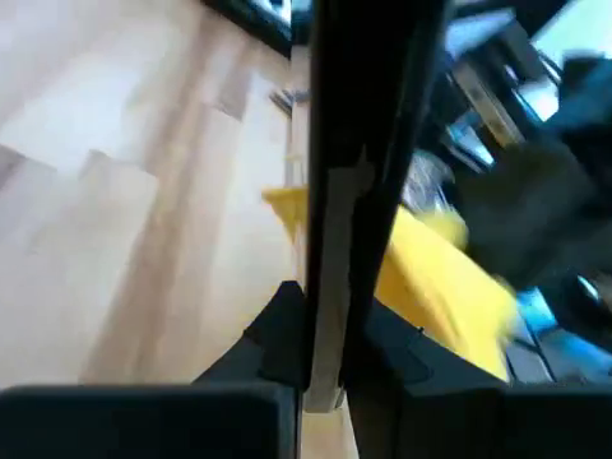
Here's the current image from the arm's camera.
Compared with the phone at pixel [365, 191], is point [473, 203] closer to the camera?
No
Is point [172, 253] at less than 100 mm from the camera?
No
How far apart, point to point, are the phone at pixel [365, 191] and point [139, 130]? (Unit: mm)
262
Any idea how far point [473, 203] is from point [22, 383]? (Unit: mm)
210
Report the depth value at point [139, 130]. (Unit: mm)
281
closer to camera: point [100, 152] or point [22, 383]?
point [22, 383]
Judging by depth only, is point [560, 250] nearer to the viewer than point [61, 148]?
Yes
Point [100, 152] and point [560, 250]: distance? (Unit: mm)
255
